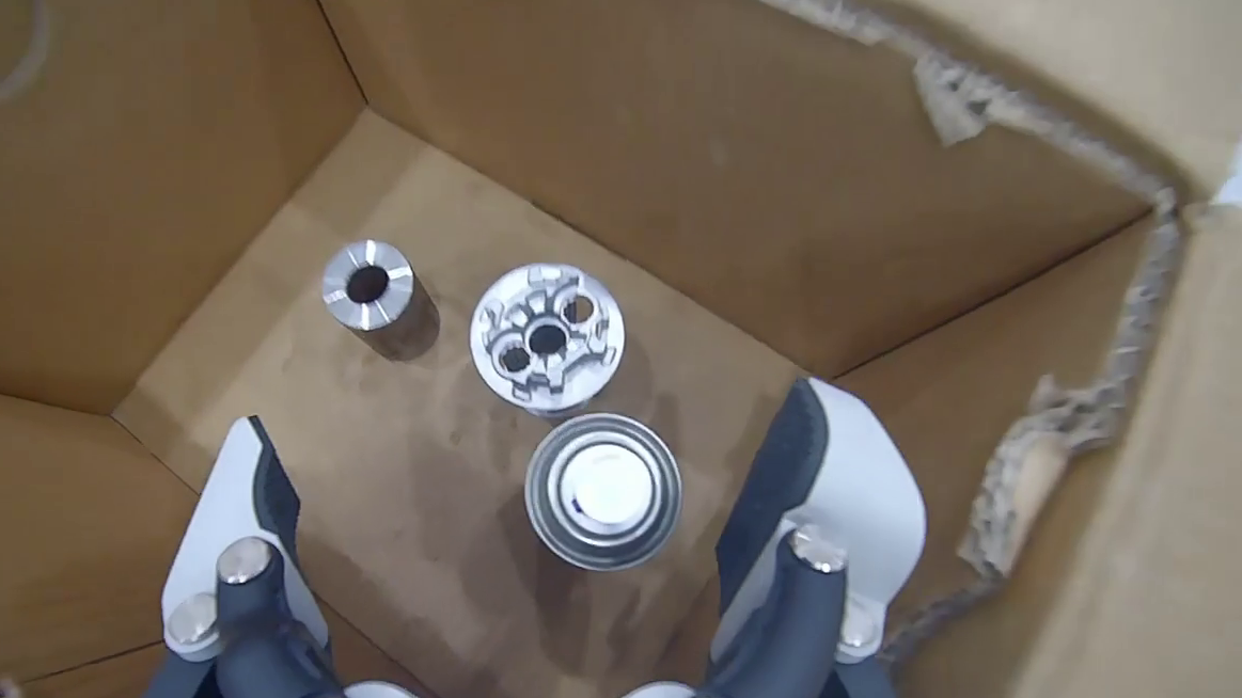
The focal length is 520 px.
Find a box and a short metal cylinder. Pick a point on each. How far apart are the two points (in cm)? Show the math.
Box: at (883, 105), depth ≈ 11.7 cm
Short metal cylinder: at (375, 296), depth ≈ 22.0 cm
Gap across the image ≈ 15.8 cm
Depth gap = 22.0 - 11.7 = 10.3 cm
Straight-line distance = √(gap across the image² + depth gap²) = √(15.8² + 10.3²) = 18.9 cm
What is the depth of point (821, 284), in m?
0.185
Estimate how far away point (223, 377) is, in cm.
25.3
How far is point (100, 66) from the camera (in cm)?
17.2
